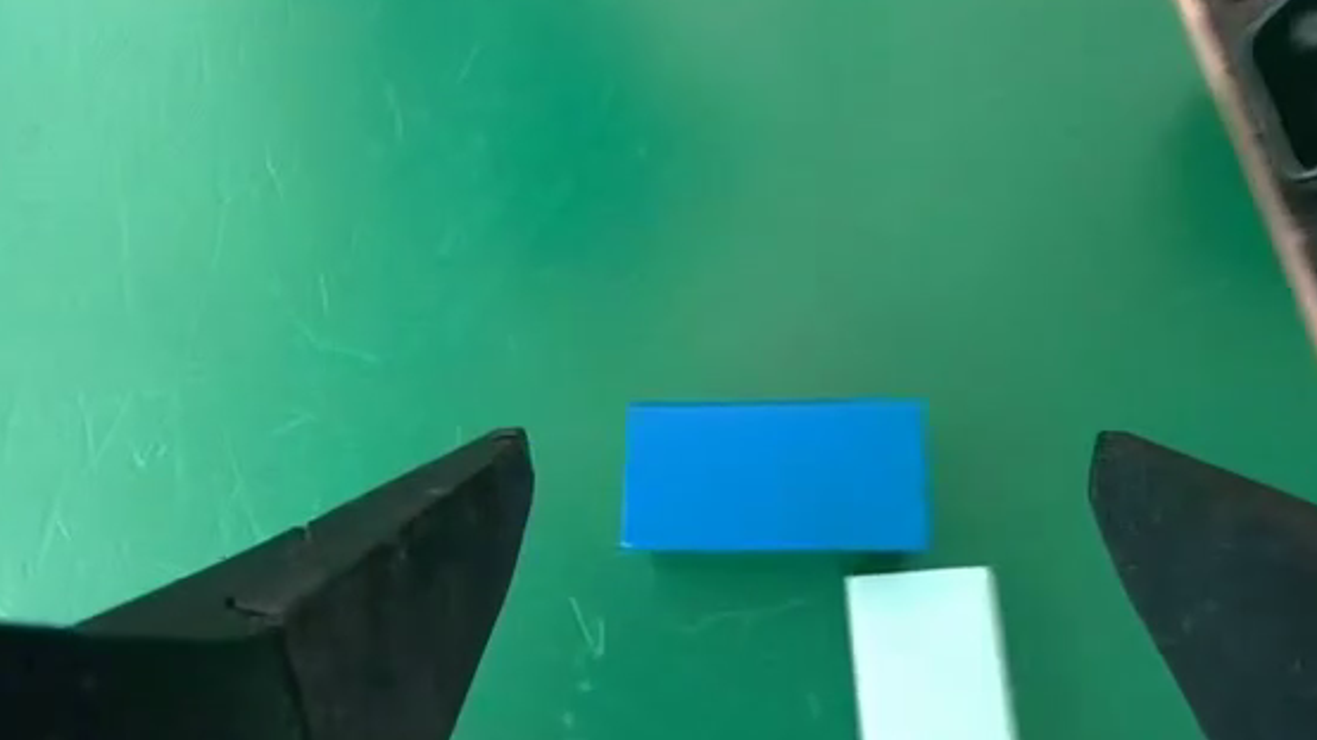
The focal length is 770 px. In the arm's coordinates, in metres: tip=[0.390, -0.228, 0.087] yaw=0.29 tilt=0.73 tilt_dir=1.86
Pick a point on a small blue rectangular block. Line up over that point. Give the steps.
Small blue rectangular block: pixel (776, 477)
Going straight down, the gripper lands at: (801, 502)
Error right in the image: about -0.005 m
Error up in the image: about 0.005 m
Image right, in the arm's axes = (cos(yaw), sin(yaw)) = (cos(0.29), sin(0.29)) = (0.958, 0.286)
Image up, in the arm's axes = (-sin(yaw), cos(yaw)) = (-0.286, 0.958)
Move = error right * image right + error up * image up = -0.005 * (0.958, 0.286) + 0.005 * (-0.286, 0.958) = (-0.006, 0.003) m
Target = tip + move = (0.390, -0.228) + (-0.006, 0.003) = (0.384, -0.225) m
Distance to move = sqrt((-0.006)^2 + 0.003^2) = 0.007 m
Lined up before the move (within 0.02 m)? 0.007 < 0.02, so yes
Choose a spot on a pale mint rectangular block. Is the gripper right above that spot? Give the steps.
Pale mint rectangular block: pixel (933, 655)
Going straight down, the gripper lands at: (801, 502)
Error right in the image: about 0.026 m
Error up in the image: about -0.026 m
Image right, in the arm's axes = (cos(yaw), sin(yaw)) = (cos(0.29), sin(0.29)) = (0.958, 0.286)
Image up, in the arm's axes = (-sin(yaw), cos(yaw)) = (-0.286, 0.958)
Move = error right * image right + error up * image up = 0.026 * (0.958, 0.286) + (-0.026) * (-0.286, 0.958) = (0.032, -0.017) m
Target = tip + move = (0.390, -0.228) + (0.032, -0.017) = (0.422, -0.245) m
Distance to move = sqrt(0.032^2 + (-0.017)^2) = 0.036 m
Lined up (within 0.02 m)? 0.036 >= 0.02, so no
